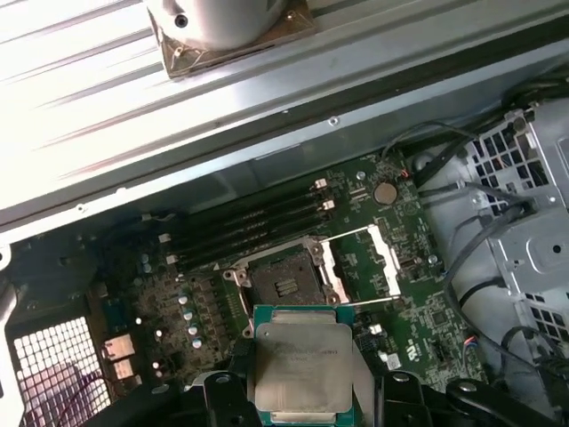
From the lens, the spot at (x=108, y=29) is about 372 millimeters away.
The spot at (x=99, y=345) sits 291 millimeters from the camera.
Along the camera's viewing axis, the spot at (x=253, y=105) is 359 millimeters out.
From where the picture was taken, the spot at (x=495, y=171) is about 304 millimeters away.
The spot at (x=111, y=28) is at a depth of 372 millimeters.
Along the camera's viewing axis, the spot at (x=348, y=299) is 311 millimeters out.
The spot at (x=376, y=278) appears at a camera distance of 321 millimeters.
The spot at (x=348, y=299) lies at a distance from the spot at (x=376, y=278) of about 33 millimeters.
